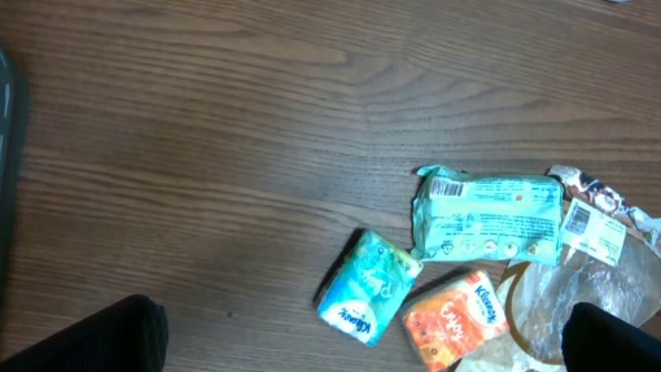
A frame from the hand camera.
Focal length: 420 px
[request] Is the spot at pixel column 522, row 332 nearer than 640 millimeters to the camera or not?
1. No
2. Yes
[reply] 2. Yes
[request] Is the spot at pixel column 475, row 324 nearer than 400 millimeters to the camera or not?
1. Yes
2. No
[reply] 1. Yes
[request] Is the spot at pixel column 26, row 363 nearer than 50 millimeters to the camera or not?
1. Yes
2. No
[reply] 2. No
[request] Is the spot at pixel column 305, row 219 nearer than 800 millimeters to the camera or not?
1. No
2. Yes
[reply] 2. Yes
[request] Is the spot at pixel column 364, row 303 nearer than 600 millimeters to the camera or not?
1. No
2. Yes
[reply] 2. Yes
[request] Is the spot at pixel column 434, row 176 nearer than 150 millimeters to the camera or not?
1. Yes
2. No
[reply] 2. No
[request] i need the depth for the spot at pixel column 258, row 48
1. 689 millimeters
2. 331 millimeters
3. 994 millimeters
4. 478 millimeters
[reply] 2. 331 millimeters
